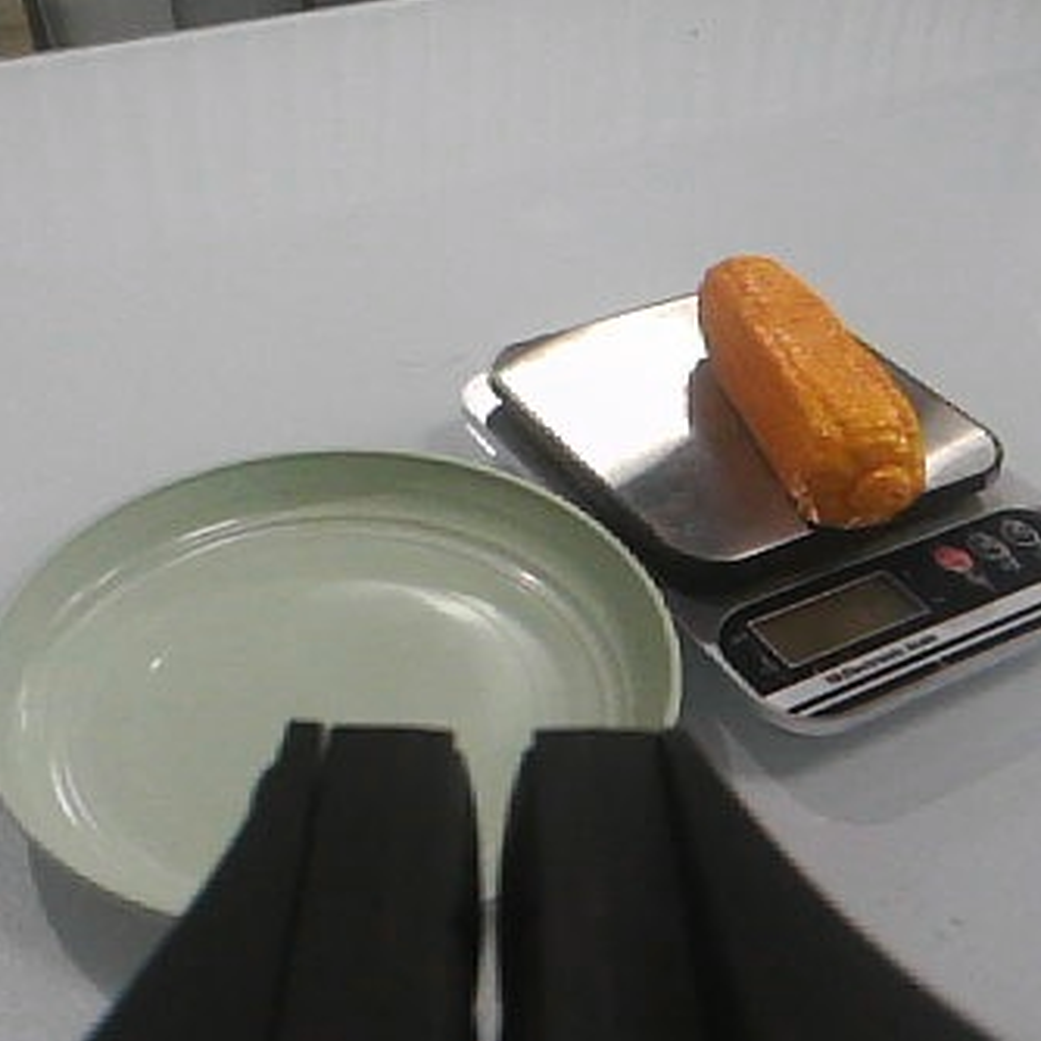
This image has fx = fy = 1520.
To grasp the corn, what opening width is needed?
~1.7 inches
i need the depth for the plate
~19.1 inches
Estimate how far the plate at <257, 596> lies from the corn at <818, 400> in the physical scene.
~7.3 inches
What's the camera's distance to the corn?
~18.3 inches
